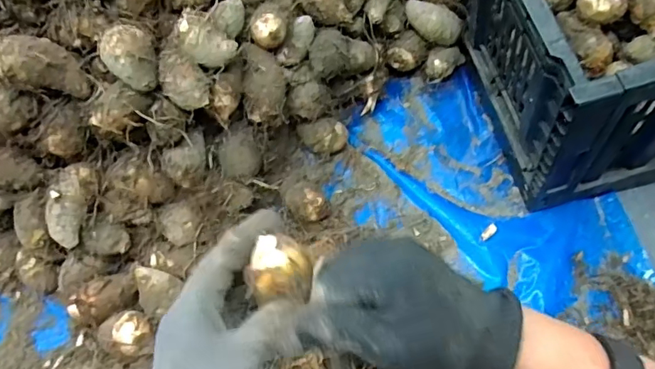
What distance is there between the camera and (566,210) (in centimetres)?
54.7

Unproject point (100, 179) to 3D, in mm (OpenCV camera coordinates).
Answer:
(-221, -5, 490)

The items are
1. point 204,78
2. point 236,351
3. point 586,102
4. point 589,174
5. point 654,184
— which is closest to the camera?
point 236,351

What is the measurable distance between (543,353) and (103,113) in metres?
0.38

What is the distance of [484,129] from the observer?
0.60 m

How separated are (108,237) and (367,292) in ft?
1.06

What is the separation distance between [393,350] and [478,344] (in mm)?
45

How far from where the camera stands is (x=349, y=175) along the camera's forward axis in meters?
0.58

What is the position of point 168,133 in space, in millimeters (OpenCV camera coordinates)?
(-147, -47, 465)

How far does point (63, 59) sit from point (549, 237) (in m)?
0.50

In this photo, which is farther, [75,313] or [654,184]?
[654,184]

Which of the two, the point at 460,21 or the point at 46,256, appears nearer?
the point at 46,256

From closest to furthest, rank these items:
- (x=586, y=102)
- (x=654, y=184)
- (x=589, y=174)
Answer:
(x=586, y=102) < (x=589, y=174) < (x=654, y=184)

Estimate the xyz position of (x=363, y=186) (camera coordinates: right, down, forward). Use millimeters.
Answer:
(41, 2, 568)

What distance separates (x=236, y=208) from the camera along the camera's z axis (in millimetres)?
513

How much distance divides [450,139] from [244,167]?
0.25m

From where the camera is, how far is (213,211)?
0.51m

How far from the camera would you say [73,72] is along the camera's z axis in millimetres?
433

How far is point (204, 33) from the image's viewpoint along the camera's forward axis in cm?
44.7

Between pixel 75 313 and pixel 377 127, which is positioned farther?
pixel 377 127

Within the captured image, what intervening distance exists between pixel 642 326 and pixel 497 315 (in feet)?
1.02

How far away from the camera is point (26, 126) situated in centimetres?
44.2

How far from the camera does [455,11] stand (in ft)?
2.00
